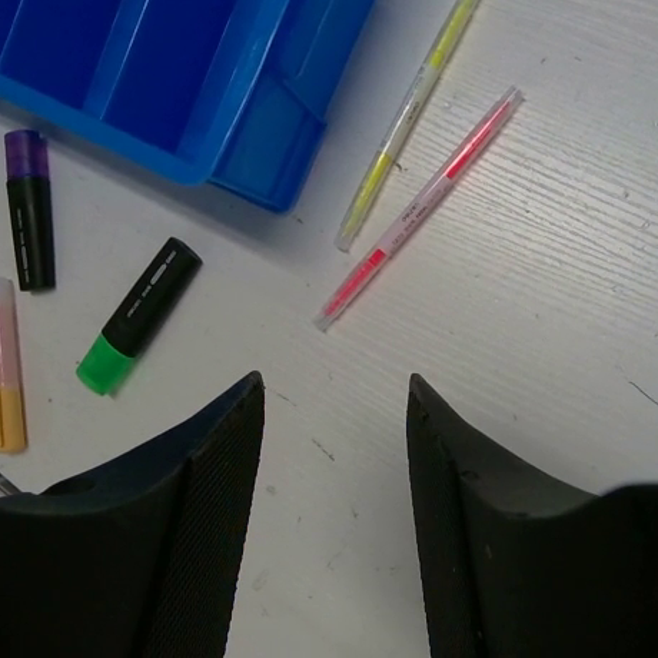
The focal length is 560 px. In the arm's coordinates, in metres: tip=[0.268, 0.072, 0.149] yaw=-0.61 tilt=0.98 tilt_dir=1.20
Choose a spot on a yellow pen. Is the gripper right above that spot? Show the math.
Yellow pen: pixel (412, 107)
Where the gripper would land: (440, 370)
Error right in the picture ≈ -0.012 m
Error up in the picture ≈ 0.132 m
Picture right, in the arm's axes = (cos(yaw), sin(yaw)) = (cos(-0.61), sin(-0.61)) = (0.820, -0.573)
Picture up, in the arm's axes = (-sin(yaw), cos(yaw)) = (0.573, 0.820)
Move = error right · picture right + error up · picture up = -0.012 · (0.820, -0.573) + 0.132 · (0.573, 0.820) = (0.066, 0.115) m
Goal = tip + move = (0.268, 0.072) + (0.066, 0.115) = (0.334, 0.187) m
Length of the move = √(0.066² + 0.115²) = 0.133 m
Lined up (within 0.02 m)? 0.133 ≥ 0.02, so no
